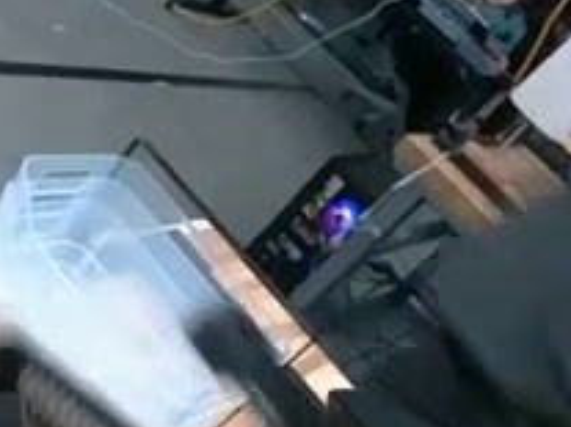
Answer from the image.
the spot at x=260, y=45 or the spot at x=70, y=9 farther away	The spot at x=260, y=45.
sensor-to-spot at x=302, y=1 distance	5.26 m.
farther target (the spot at x=326, y=285, the spot at x=238, y=202)	The spot at x=238, y=202.
